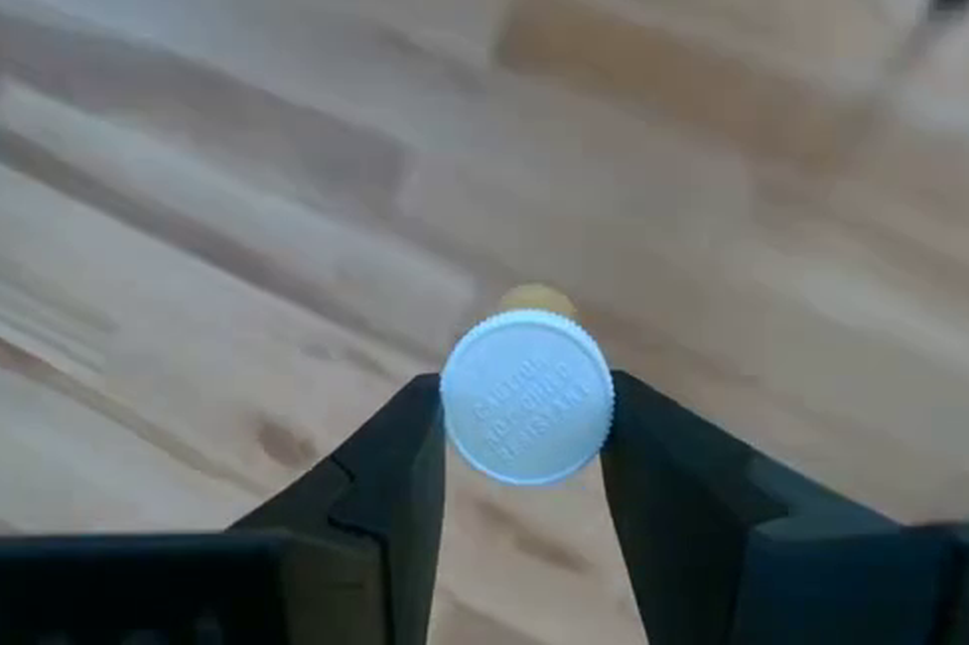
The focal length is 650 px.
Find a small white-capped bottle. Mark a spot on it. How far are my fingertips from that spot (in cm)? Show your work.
Where the fingertips would meet: at (531, 399), depth ~ 10.9 cm
Small white-capped bottle: at (529, 397), depth ~ 9.8 cm
Forward = object depth - fingertip depth = 9.8 - 10.9 = -1.1 cm
Right of the fingertips ~ -0.1 cm
Down from the fingertips ~ -0.2 cm
Distance = sqrt(forward**2 + right**2 + down**2) = sqrt((-1.1)**2 + (-0.1)**2 + (-0.2)**2) = 1.1 cm
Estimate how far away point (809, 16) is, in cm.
24.2
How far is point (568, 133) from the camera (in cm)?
26.6
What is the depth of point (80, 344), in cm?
33.3
